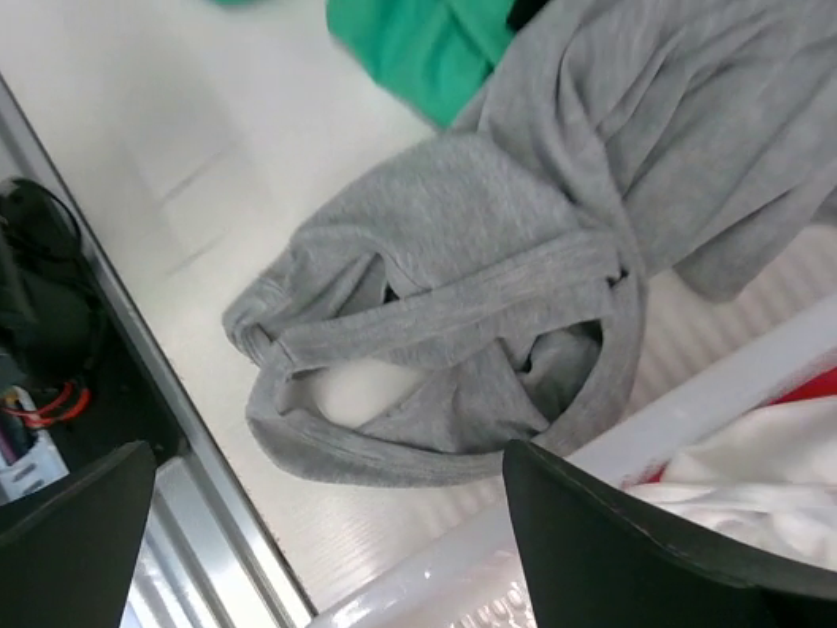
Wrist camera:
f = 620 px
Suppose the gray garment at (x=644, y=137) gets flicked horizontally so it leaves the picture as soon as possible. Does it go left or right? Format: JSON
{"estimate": "right"}
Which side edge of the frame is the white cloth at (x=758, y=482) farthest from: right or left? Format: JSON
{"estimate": "left"}
